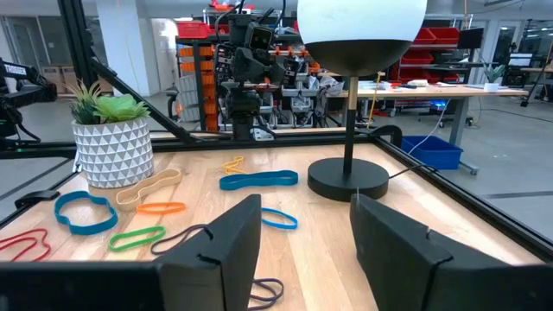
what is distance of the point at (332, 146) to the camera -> 0.76 metres
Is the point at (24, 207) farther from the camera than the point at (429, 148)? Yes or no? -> no
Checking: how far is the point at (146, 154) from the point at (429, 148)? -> 2.87 metres
